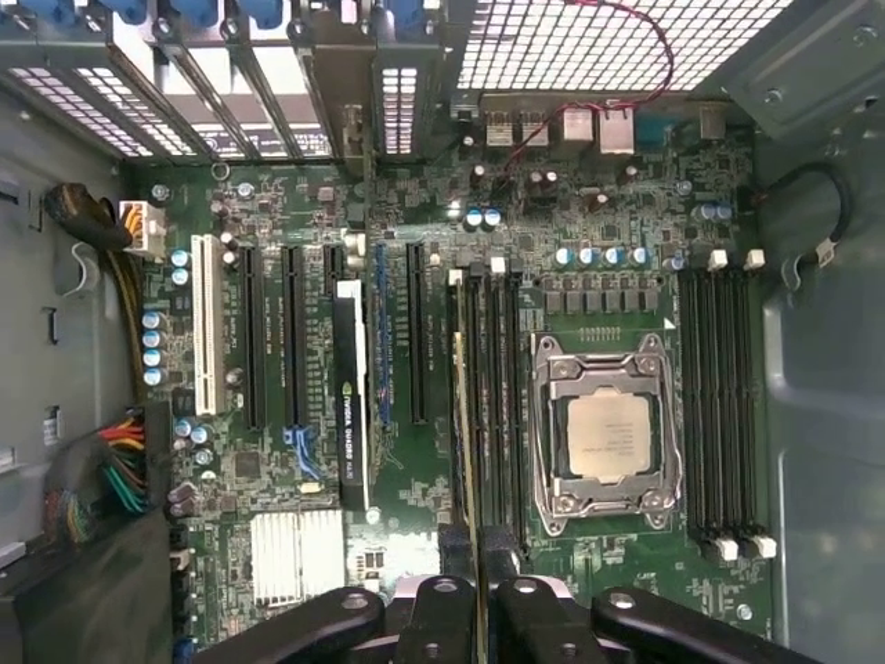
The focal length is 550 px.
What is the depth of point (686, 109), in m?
0.27
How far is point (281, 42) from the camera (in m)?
0.17
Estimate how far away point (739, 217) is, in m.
0.29
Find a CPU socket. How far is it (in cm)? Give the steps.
Position in the image: (604, 433)
Opposite edges: (530, 436), (673, 426)
Size in the image = √((673 - 530)² + (436 - 426)²) = 143 px
Physical size ≈ 7.7 cm
Distance = focal length × physical size / size in the image = 550 × 7.7 / 143 = 29.6 cm
